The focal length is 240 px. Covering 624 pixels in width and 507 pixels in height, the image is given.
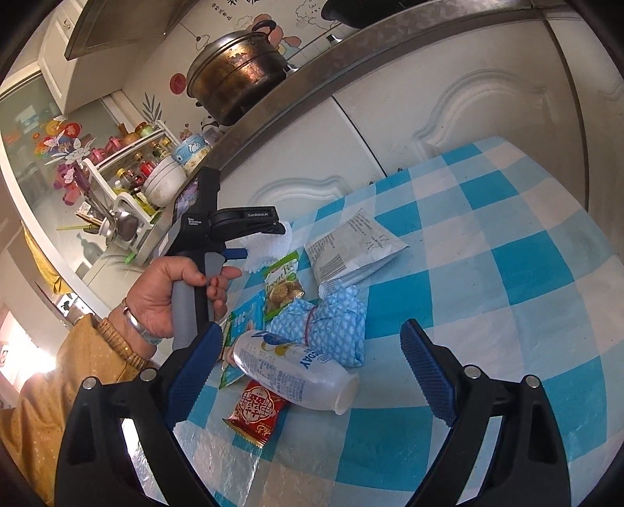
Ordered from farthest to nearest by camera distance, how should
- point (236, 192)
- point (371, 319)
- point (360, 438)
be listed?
point (236, 192) > point (371, 319) > point (360, 438)

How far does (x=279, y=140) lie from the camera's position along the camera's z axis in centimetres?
35.3

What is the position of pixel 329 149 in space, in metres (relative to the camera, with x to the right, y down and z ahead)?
(0.024, -0.171, 0.348)

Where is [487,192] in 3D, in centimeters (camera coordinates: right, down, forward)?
(17.7, -6.7, 19.2)

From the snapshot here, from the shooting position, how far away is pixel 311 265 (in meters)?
0.300

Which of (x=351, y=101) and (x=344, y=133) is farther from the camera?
(x=344, y=133)

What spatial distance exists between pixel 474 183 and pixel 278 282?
0.253 m

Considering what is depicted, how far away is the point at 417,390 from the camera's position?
0.401 feet

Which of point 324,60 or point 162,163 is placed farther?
point 162,163

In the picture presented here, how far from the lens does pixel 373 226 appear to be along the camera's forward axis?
9.77 inches

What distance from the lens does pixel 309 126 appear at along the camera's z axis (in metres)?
0.329

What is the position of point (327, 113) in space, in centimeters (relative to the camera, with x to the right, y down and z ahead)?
(2.0, -21.4, 30.8)

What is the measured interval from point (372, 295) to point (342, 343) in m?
0.062

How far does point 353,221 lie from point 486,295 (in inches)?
7.13

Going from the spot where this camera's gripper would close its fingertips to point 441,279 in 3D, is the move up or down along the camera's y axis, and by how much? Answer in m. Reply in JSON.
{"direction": "up", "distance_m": 0.020}

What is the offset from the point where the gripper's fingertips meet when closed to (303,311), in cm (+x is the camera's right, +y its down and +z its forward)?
(-1.0, 0.9, 7.3)

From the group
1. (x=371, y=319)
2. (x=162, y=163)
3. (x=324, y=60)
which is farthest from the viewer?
(x=162, y=163)

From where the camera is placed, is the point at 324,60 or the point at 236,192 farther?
the point at 236,192

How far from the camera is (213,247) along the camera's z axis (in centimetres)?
25.4

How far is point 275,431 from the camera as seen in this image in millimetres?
155

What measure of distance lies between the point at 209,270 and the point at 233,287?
0.176 meters

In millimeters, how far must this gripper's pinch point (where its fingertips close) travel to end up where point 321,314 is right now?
46

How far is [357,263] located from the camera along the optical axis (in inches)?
8.27

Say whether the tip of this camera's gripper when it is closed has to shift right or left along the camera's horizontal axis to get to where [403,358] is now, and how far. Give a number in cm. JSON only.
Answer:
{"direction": "right", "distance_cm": 5.9}

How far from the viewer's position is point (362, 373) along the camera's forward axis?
0.512 ft

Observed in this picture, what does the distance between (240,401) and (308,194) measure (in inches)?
13.55

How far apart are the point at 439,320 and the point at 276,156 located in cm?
34.7
